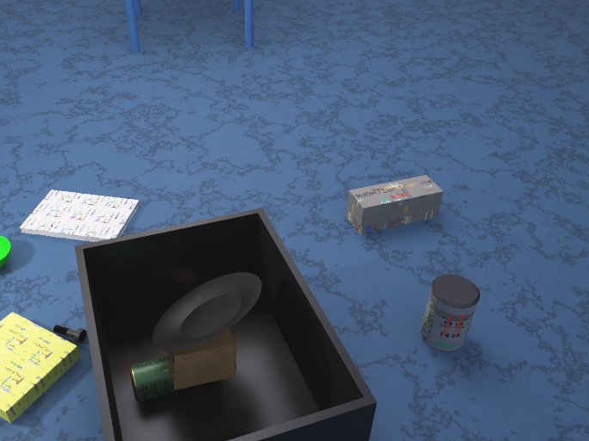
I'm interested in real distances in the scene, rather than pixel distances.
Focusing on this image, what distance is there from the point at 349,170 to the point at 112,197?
54.4 centimetres

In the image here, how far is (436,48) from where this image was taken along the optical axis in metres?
2.009

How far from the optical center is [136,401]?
0.839m

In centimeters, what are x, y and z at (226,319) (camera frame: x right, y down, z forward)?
(-9.4, 13.6, 78.9)

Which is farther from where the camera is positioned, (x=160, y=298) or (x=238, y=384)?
(x=160, y=298)

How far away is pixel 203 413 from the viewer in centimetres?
82.8

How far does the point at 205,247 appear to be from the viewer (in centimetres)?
94.2

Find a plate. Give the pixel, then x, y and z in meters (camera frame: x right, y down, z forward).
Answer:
(207, 311), at (-0.127, 0.133, 0.834)

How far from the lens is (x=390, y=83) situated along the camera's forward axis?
5.797 ft

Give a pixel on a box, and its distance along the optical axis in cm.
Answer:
[203, 362], 78.9 cm

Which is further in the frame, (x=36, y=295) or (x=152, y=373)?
(x=36, y=295)

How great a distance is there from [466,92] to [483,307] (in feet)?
2.968

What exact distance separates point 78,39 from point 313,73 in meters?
0.844

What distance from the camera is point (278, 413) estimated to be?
83.5cm

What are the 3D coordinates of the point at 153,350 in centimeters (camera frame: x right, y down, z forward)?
(-22.8, 20.9, 91.7)

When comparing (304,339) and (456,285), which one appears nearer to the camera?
(304,339)

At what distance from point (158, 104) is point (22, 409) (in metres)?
0.994

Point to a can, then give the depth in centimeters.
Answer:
[449,312], 88.6 centimeters

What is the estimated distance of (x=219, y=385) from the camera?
0.868m

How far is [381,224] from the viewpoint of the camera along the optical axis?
118.4 centimetres
